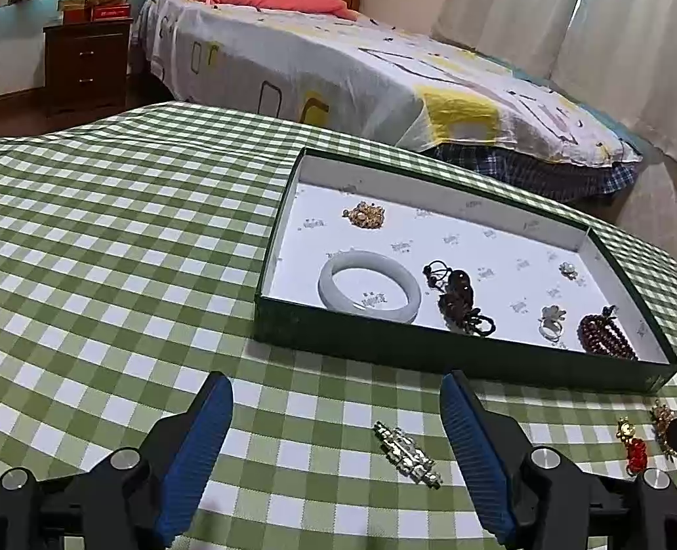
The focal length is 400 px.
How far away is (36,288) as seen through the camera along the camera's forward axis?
20.4 cm

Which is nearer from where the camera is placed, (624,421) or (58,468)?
(58,468)

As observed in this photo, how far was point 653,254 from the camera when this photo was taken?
546 millimetres

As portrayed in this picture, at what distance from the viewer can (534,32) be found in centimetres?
151.2

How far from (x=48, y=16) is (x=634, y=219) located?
3109mm

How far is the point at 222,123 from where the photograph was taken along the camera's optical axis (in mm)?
514

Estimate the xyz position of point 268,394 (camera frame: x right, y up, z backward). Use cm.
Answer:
(-3.5, -6.0, -19.6)

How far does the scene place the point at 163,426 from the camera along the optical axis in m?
0.086

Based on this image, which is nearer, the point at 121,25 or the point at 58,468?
the point at 58,468

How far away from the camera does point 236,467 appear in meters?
0.161

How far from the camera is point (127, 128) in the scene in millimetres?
432

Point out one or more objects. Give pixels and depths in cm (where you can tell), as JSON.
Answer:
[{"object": "gold chain", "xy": [367, 214]}, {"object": "silver brooch", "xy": [406, 452], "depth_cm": 18.1}, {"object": "green checked cloth", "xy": [42, 282], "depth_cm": 21.0}, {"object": "nightstand", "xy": [84, 58], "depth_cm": 149.3}]

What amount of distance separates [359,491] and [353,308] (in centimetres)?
11.4

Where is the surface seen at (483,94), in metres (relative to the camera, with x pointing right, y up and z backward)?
(0.308, 0.384, -0.759)

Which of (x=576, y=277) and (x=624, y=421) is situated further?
(x=576, y=277)

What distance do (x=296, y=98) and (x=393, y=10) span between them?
82.84 inches

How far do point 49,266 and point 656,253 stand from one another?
2.768ft

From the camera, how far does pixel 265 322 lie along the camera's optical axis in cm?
20.9
